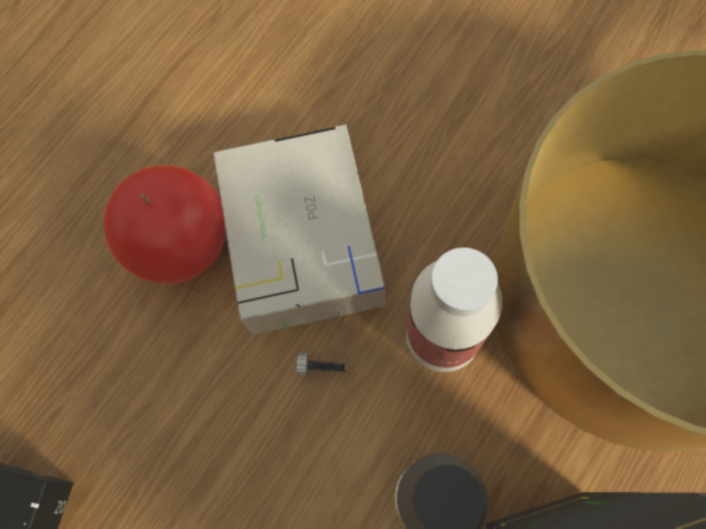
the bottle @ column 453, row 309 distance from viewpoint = 31.4 cm
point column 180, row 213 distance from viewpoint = 39.3 cm
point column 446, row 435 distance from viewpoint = 40.9 cm
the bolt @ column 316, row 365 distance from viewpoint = 41.7 cm
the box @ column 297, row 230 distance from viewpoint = 41.1 cm
